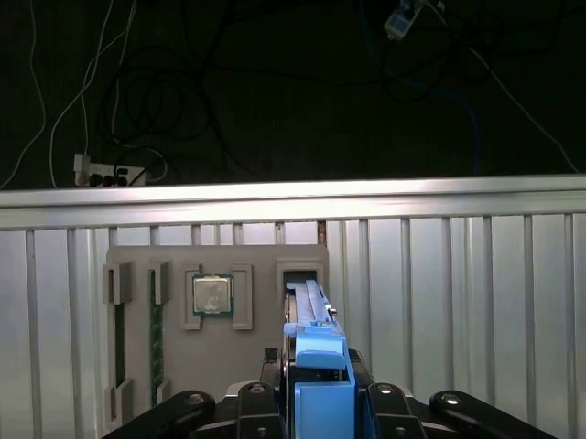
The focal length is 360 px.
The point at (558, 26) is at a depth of 116.2 centimetres.
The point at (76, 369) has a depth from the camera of 34.4 centimetres.
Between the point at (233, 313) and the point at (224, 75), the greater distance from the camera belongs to the point at (224, 75).
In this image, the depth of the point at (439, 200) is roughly 34.5 centimetres.
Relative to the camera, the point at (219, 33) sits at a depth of 115.6 centimetres.
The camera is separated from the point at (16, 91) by 117.0 centimetres.
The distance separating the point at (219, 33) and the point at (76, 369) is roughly 110.8 centimetres.
